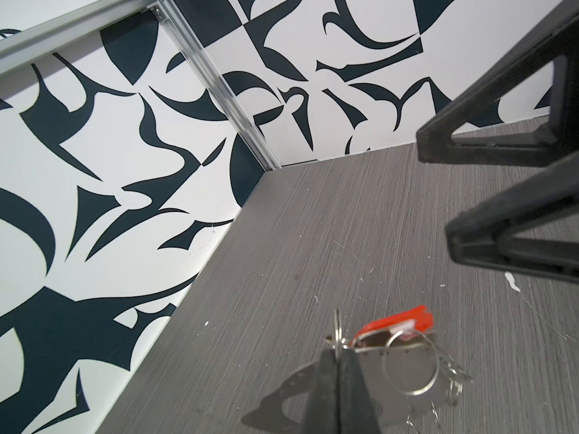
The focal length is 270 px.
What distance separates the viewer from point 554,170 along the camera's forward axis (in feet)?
0.185

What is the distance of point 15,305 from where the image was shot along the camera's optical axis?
1.443ft

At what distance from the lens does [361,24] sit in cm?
48.4

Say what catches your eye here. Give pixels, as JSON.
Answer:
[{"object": "key ring", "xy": [412, 393]}]

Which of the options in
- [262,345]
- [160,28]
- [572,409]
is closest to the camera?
[572,409]

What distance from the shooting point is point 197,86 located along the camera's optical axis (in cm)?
69.1

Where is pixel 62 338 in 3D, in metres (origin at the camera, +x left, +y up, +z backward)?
(0.337, -0.173, -0.473)

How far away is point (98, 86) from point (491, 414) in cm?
71.5

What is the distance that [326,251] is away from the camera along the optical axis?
44.8 cm

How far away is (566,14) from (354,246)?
0.360 metres

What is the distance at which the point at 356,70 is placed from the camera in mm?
545

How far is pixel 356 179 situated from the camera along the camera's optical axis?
53.6cm

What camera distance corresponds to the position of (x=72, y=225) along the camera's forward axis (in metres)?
0.496

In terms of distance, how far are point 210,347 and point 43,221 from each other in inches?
12.09

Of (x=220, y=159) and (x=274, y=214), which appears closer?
(x=274, y=214)

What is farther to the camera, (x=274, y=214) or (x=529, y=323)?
(x=274, y=214)

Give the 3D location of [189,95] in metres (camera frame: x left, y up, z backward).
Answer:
(0.226, 0.266, -0.674)

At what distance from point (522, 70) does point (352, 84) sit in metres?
0.531
